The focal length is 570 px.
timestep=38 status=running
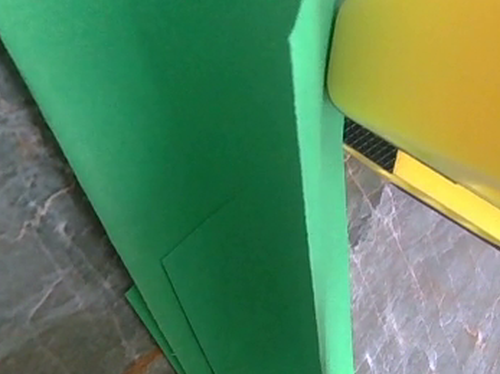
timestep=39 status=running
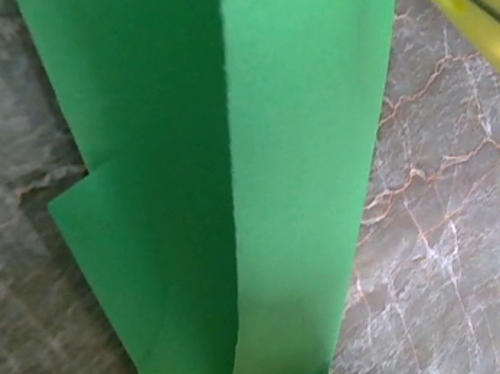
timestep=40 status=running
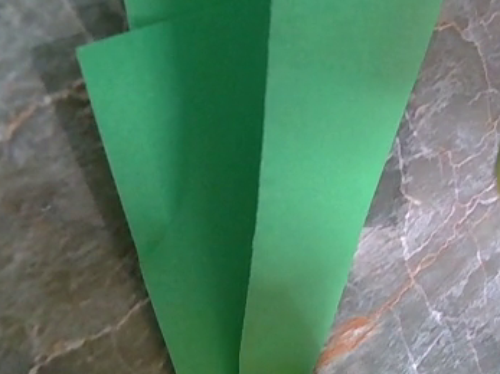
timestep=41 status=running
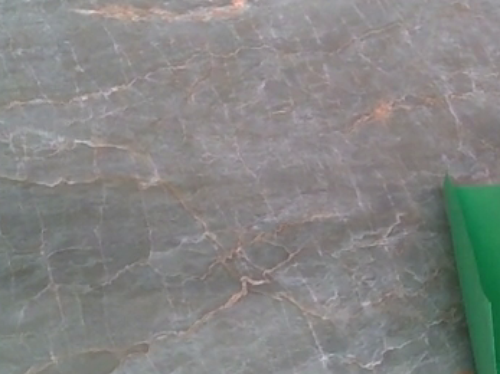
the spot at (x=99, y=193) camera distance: 27.1 cm
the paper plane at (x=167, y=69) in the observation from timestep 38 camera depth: 8.3 cm
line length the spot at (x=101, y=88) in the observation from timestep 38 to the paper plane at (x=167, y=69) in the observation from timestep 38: 1.0 cm
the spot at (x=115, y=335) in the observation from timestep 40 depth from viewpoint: 7.2 cm
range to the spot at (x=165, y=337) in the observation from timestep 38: 9.0 cm
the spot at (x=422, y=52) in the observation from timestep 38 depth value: 6.2 cm
